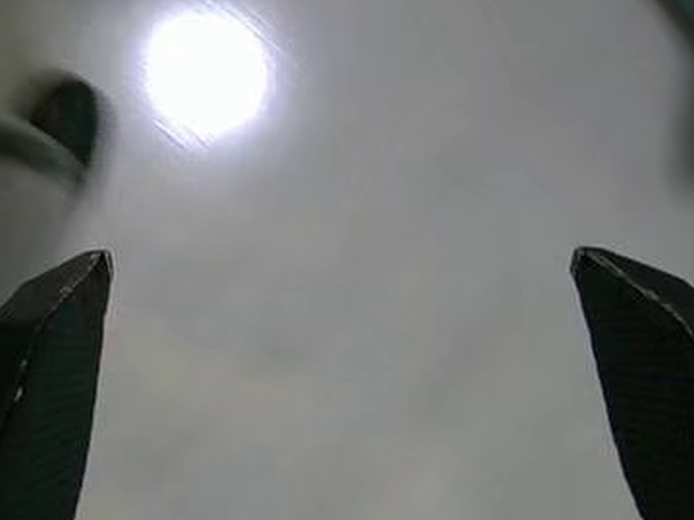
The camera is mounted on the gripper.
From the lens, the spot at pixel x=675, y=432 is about 92 millimeters away.
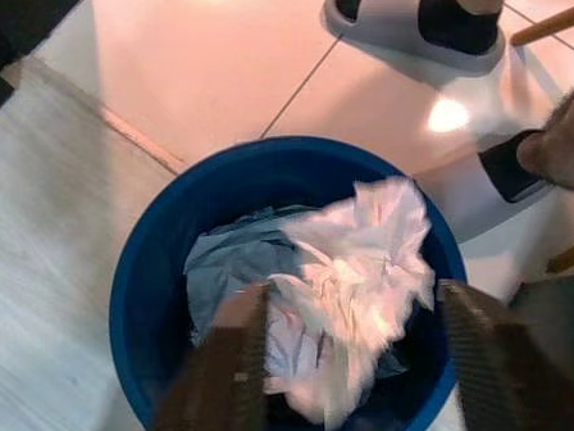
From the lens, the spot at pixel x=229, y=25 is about 762 millimeters away.
